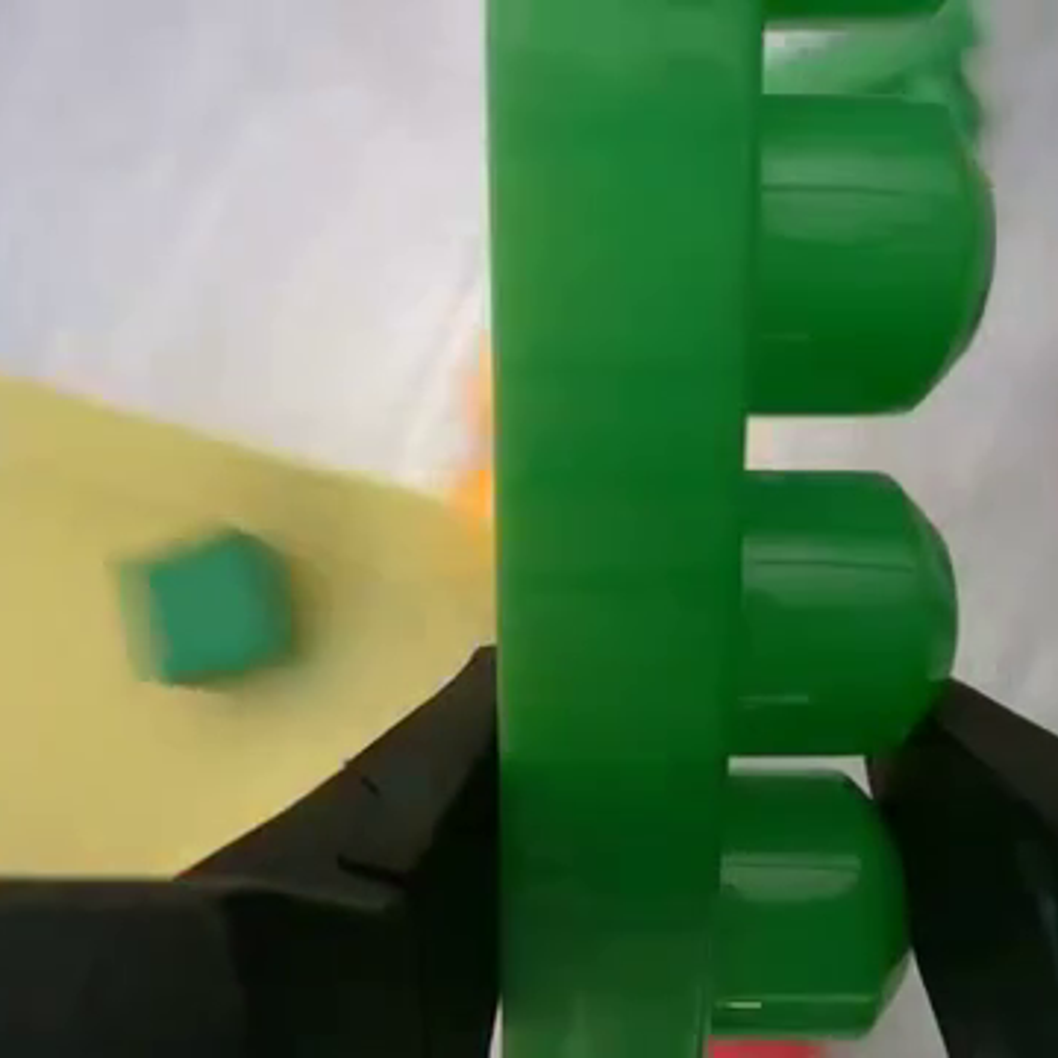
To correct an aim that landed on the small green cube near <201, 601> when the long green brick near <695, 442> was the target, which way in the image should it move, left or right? Right.
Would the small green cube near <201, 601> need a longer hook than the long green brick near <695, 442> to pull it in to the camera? Yes.
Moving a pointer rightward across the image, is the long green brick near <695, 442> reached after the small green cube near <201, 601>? Yes.
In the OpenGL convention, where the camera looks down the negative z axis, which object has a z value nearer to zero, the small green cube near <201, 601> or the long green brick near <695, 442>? The long green brick.
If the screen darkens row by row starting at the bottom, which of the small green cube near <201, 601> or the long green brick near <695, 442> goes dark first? The small green cube.
